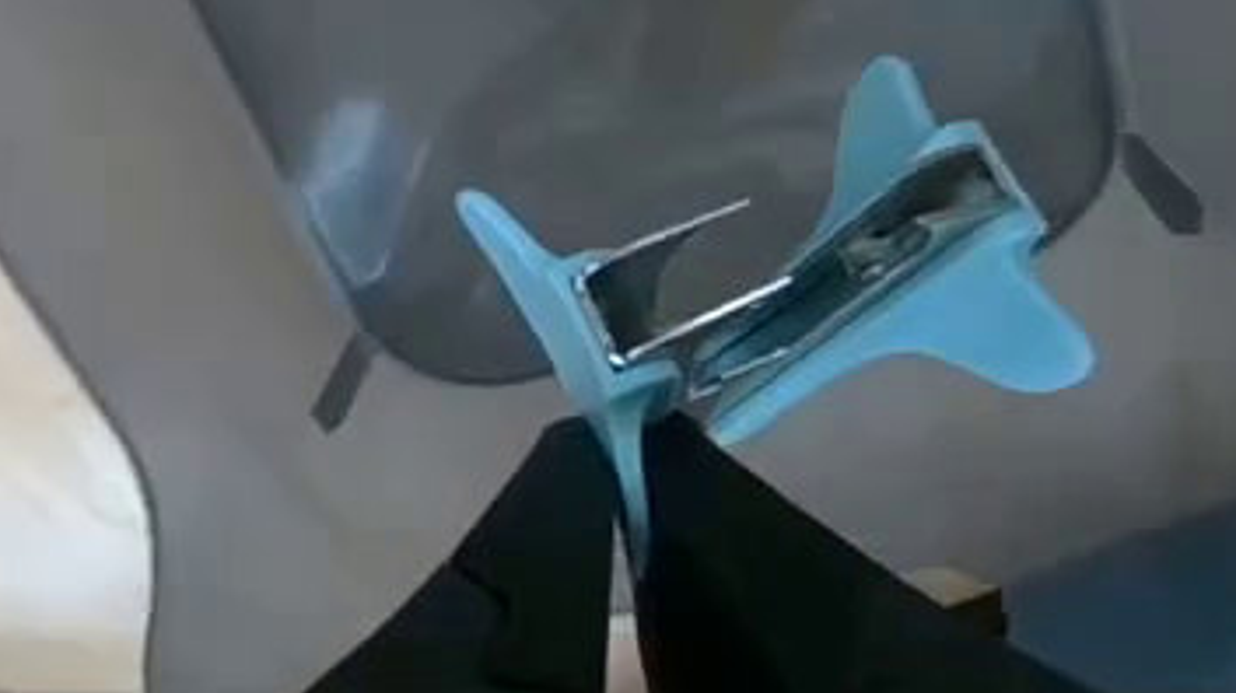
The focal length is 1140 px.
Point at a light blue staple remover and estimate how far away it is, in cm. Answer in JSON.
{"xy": [800, 292], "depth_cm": 11.2}
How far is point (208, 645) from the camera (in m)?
0.255
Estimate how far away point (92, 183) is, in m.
0.194
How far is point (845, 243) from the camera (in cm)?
11.2
